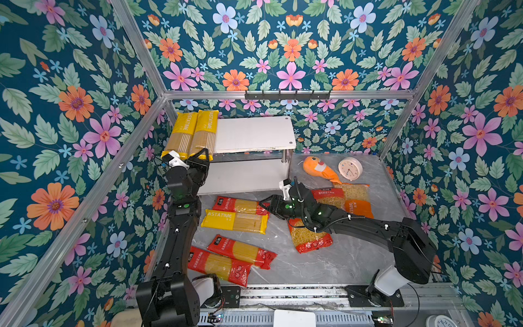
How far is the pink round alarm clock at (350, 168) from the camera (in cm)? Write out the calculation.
Actual size: about 12.4 cm
Edge pixels: (342, 159), (359, 176)
Apparent size = sqrt((359 - 342)^2 + (176 - 159)^2) = 24 px
Focal length: about 200 px
Depth = focal length * actual size / apparent size = 200 * 12.4 / 24 = 103.3 cm
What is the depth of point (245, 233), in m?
0.92
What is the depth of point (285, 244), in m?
0.89
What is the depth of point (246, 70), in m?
0.88
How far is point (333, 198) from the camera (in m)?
0.96
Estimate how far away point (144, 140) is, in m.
0.86
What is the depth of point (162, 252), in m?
0.46
